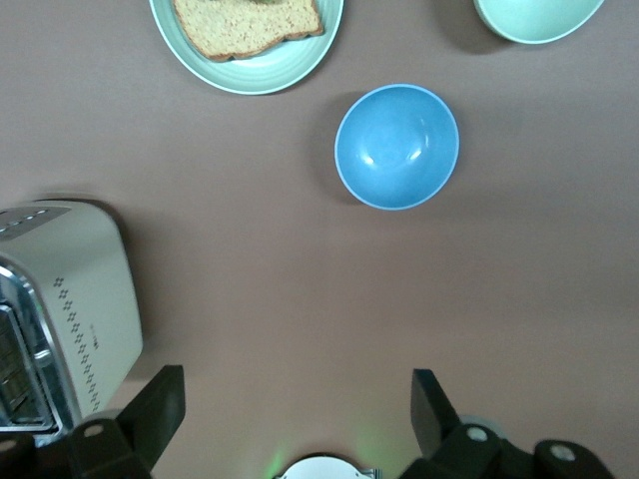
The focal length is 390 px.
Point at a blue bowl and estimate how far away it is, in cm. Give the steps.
Position in the image: (397, 135)
Edge pixels: (368, 203), (425, 89)
Size in pixels = √((425 - 368)² + (203 - 89)²) = 127 px
Actual size ≈ 13.5 cm
Depth = focal length · actual size / size in pixels = 390 · 13.5 / 127 = 41.5 cm
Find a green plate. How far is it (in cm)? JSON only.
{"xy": [285, 64], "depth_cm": 43.2}
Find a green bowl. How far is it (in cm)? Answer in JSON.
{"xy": [522, 20], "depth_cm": 40.8}
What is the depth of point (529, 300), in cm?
55.3
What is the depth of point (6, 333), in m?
0.38
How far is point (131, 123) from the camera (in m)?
0.46
